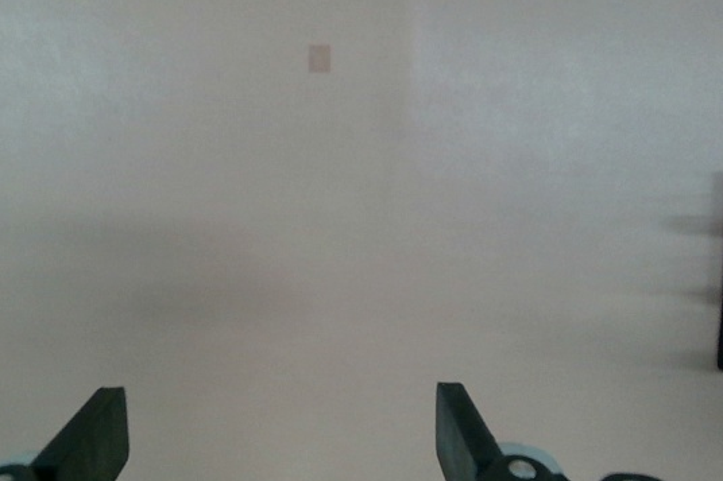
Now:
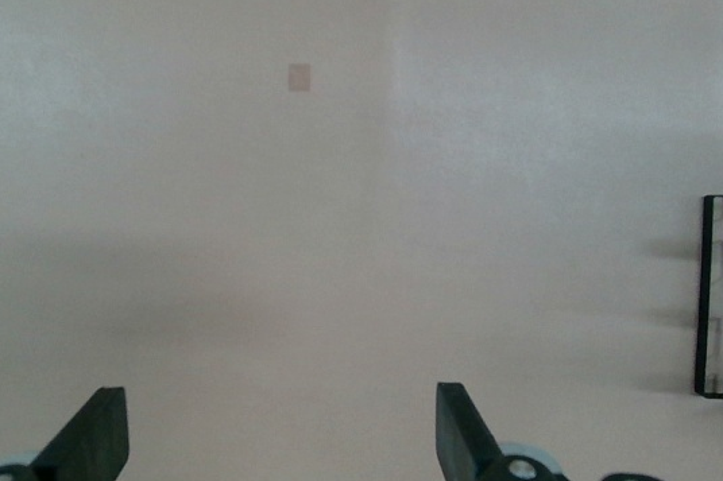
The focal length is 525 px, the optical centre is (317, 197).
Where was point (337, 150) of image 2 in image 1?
[358, 130]
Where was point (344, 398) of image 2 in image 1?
[366, 372]
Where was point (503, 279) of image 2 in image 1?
[524, 257]
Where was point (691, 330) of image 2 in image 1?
[715, 307]
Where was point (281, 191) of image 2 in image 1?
[302, 172]
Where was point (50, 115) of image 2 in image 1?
[78, 100]
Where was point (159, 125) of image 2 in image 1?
[183, 108]
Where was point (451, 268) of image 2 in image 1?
[471, 246]
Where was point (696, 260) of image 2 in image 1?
[722, 237]
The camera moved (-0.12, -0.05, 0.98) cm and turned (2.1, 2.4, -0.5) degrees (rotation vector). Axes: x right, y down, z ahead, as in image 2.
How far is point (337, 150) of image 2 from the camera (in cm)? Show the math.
In image 1: (358, 130)
Lens distortion: small
Corrected for the turn = (358, 130) rotated by (-2.1, -2.4, 0.5) degrees = (336, 150)
Parallax in x = 336 - 337 = -1 px, too small to triangulate
Depth by eye ≈ 57.3 cm
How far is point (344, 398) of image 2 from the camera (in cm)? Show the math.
In image 1: (366, 372)
Lens distortion: small
Corrected for the turn = (366, 372) rotated by (-2.1, -2.4, 0.5) degrees = (343, 393)
Parallax in y = 393 - 398 = -5 px, too small to triangulate
Depth by eye ≈ 58.0 cm
